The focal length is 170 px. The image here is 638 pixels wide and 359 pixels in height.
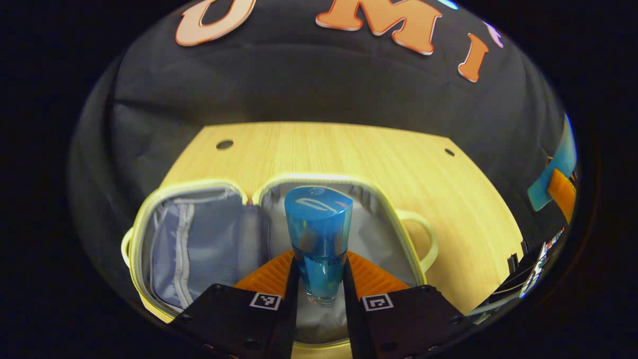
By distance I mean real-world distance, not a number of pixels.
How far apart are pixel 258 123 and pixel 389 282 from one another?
667 millimetres

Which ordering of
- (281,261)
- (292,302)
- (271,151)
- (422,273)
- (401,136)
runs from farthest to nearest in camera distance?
(401,136) > (271,151) > (422,273) > (281,261) > (292,302)

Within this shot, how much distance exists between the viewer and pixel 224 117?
1.612 ft

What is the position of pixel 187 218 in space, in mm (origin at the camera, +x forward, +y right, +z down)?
(239, -245, 82)

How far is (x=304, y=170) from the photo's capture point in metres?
0.44

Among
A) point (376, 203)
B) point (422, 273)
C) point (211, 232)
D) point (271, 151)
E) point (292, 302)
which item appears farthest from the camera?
point (271, 151)

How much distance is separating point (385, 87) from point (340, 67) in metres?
0.17

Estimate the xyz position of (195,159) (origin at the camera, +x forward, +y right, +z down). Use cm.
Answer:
(41.7, -37.6, -7.0)

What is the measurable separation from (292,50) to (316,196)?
476mm

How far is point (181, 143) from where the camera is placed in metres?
0.50

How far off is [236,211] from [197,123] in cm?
48.5

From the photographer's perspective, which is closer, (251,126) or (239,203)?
(239,203)

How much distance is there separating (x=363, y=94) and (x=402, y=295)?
0.58m

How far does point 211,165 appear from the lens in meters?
0.41

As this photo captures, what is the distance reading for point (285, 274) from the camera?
0.10m

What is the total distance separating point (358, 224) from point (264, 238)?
17.6 centimetres

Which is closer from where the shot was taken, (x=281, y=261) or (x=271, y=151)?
(x=281, y=261)

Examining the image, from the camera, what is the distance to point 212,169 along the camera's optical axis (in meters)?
0.40

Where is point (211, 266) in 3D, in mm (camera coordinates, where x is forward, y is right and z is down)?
(191, -167, 153)

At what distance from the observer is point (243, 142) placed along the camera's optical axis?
501mm

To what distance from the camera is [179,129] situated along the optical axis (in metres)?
0.46

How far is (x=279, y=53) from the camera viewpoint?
1.097 ft
